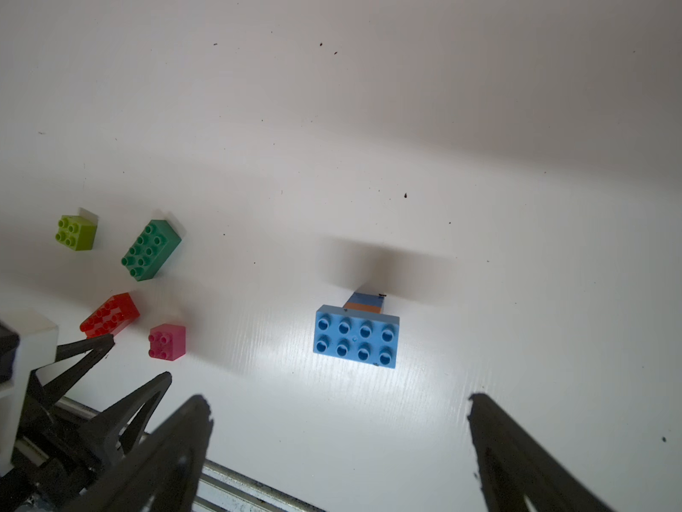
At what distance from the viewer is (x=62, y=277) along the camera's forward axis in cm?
35.8

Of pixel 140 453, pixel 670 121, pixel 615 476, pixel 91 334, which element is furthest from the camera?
pixel 91 334

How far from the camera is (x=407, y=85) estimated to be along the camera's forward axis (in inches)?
10.61

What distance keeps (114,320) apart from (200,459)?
326 mm

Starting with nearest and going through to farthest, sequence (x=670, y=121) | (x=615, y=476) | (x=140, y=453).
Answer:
(x=140, y=453), (x=670, y=121), (x=615, y=476)

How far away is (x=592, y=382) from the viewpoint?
10.19 inches

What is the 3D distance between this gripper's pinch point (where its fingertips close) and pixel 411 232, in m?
0.21

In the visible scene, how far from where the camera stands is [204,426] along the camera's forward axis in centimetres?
9.3

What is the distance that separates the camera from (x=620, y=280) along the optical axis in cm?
24.9

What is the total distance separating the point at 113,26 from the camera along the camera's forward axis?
323mm

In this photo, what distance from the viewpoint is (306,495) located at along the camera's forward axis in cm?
31.5

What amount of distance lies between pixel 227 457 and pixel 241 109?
364 millimetres

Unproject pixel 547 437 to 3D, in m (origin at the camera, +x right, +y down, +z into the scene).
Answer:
(0.187, 0.153, 0.268)

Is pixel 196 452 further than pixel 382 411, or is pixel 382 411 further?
pixel 382 411

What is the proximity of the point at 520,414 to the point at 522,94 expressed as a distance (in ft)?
0.88

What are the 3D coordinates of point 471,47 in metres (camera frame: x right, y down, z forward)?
(0.116, -0.174, 0.258)

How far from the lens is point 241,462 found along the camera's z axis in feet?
1.07

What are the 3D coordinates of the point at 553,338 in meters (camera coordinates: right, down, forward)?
(0.188, 0.068, 0.261)

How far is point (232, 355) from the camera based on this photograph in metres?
0.32

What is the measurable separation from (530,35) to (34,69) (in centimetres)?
56.4

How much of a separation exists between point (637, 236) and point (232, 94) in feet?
1.29

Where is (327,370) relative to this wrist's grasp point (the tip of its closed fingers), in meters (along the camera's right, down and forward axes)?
(-0.012, 0.061, 0.205)

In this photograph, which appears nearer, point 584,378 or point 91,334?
point 584,378

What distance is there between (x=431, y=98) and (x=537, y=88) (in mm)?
88

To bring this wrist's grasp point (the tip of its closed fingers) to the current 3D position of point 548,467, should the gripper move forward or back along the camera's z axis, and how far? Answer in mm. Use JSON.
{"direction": "back", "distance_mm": 27}

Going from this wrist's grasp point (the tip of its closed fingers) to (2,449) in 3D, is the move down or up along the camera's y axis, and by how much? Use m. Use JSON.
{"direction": "down", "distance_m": 0.067}

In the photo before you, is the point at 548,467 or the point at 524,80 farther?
the point at 524,80
